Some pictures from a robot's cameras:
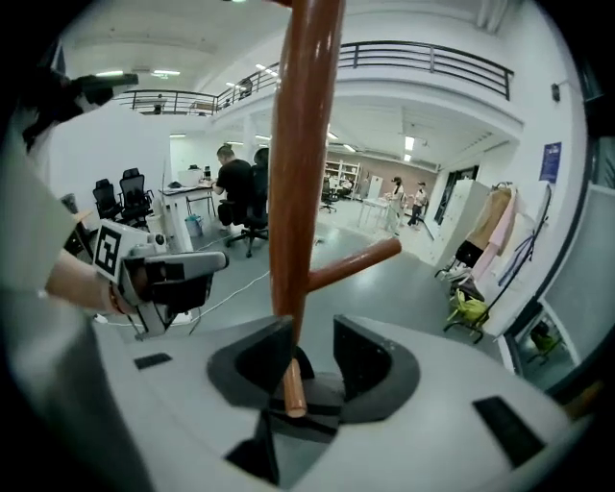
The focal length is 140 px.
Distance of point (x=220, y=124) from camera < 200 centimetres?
No

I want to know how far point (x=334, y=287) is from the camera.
158 centimetres

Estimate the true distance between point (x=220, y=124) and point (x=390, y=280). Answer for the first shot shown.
672 centimetres

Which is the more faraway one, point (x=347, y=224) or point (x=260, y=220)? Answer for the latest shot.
Point (x=347, y=224)

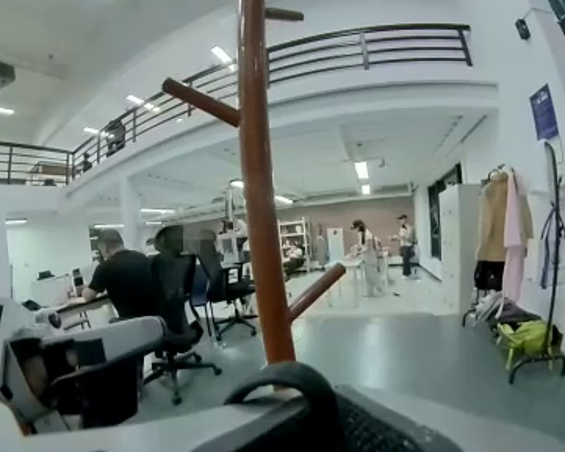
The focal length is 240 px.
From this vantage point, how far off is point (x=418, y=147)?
426 centimetres

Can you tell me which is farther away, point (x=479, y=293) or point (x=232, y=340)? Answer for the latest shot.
Point (x=232, y=340)

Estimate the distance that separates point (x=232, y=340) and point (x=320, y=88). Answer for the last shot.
316 centimetres

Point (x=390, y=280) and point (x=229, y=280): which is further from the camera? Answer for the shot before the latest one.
Point (x=390, y=280)

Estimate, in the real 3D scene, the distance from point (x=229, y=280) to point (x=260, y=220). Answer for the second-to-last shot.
76 centimetres

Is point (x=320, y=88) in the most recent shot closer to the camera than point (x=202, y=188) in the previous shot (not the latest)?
No

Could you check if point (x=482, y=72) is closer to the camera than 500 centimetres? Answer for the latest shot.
Yes

